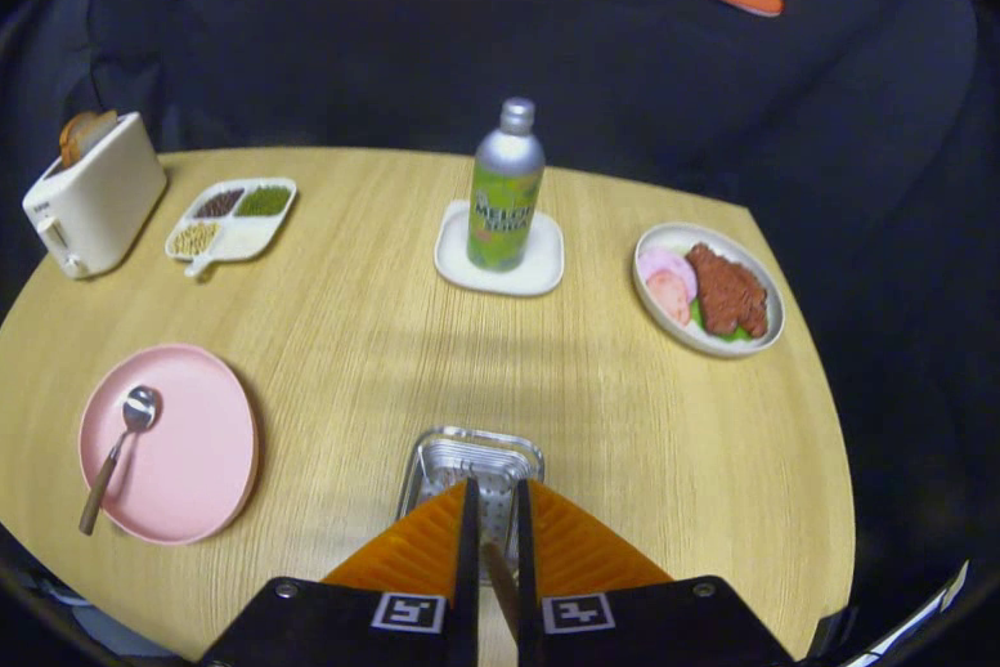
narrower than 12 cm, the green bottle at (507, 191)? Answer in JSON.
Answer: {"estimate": true}
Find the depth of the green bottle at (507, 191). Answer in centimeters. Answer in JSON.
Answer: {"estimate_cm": 34.2}
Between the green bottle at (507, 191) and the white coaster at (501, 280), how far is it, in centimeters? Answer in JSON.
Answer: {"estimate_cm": 11.7}
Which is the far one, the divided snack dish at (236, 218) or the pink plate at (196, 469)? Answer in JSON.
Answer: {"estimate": "divided snack dish"}
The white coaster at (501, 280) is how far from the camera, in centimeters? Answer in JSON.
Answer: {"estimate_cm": 42.9}
